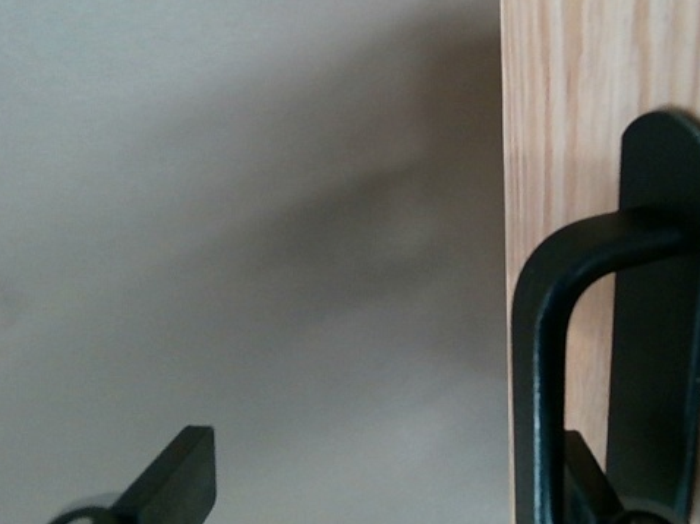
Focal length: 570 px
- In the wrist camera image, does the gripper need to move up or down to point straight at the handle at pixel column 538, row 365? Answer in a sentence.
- Go up.
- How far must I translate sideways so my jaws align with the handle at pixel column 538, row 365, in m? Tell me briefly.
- About 0.038 m to the right, I think.
